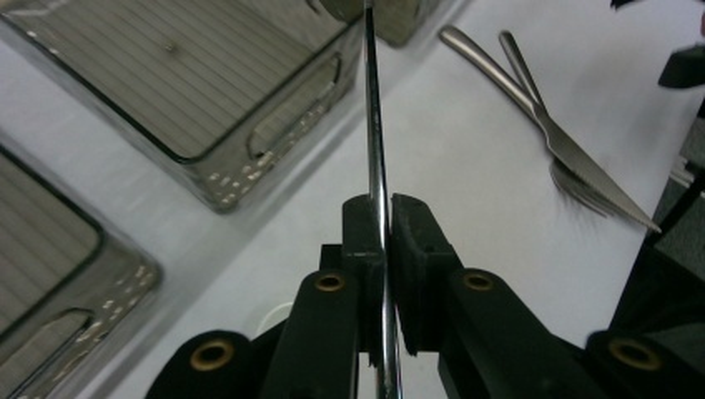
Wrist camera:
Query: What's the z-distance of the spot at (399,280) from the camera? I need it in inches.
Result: Its depth is about 3 in.
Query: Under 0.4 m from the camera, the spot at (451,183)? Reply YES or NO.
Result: YES
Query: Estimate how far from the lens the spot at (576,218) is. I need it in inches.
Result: 11 in.
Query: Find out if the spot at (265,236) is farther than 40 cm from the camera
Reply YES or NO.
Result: NO
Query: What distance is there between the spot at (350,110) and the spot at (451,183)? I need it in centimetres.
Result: My estimate is 10 cm.
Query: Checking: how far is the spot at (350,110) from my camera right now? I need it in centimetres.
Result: About 28 cm.
